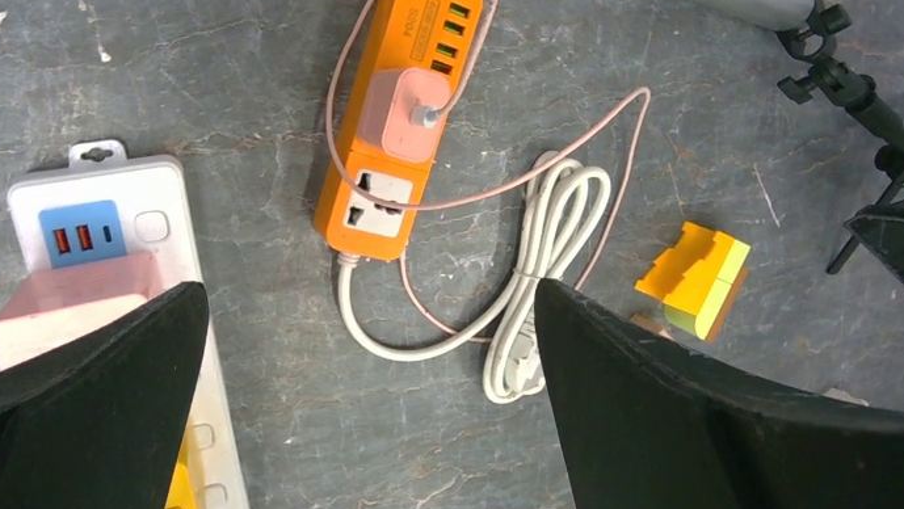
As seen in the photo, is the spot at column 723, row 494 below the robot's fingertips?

yes

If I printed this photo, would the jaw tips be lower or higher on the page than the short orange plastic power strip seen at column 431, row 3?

lower

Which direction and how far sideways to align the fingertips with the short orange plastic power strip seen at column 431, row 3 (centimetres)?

right 3.2 centimeters

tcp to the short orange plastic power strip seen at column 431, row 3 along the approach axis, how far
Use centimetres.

19.6 centimeters

